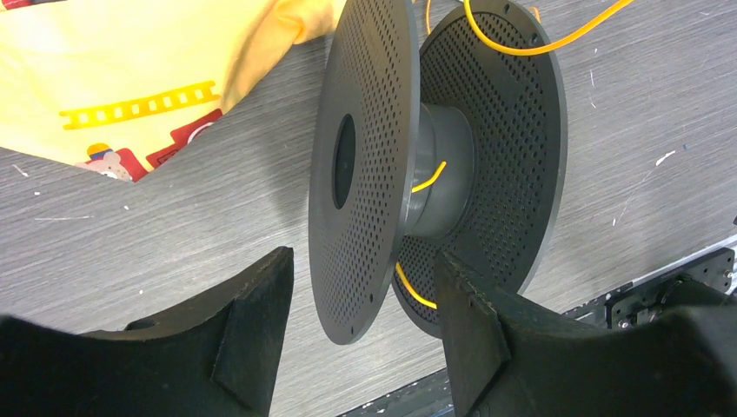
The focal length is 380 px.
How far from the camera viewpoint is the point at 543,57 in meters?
0.157

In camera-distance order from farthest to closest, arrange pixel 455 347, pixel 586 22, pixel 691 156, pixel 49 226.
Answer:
pixel 691 156 → pixel 586 22 → pixel 49 226 → pixel 455 347

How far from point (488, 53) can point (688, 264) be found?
0.492 m

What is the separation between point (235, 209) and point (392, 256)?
20.8cm

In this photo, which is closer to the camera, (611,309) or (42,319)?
(42,319)

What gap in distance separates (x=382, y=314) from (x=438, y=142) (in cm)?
23.9

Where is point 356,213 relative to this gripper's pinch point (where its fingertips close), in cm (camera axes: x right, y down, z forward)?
(-0.3, -1.7, 2.9)

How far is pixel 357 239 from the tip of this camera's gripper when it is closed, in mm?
23

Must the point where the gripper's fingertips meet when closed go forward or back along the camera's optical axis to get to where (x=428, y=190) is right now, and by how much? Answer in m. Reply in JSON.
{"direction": "forward", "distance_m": 0.041}

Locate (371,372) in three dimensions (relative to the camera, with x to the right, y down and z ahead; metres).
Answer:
(0.004, 0.173, 0.402)

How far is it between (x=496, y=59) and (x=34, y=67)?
26.7 centimetres

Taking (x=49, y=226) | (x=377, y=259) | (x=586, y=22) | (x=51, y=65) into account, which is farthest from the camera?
(x=586, y=22)

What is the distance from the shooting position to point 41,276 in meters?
0.283

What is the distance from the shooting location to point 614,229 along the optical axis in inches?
17.17

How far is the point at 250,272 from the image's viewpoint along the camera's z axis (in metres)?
0.112

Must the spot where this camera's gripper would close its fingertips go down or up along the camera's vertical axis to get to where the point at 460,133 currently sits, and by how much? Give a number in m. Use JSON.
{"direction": "up", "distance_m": 0.059}

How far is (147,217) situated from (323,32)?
195mm

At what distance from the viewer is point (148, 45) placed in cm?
23.6

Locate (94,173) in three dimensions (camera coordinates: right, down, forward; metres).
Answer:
(-0.200, -0.027, 0.271)

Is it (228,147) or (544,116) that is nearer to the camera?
(544,116)

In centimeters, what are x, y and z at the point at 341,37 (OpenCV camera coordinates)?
(-1.6, -10.3, 22.3)

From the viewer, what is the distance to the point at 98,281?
0.296 m

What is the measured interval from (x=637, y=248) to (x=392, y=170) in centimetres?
45.4

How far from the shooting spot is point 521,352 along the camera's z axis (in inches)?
2.50

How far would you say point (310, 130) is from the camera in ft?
0.999

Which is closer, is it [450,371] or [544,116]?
[450,371]

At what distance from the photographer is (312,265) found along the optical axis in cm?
25.7
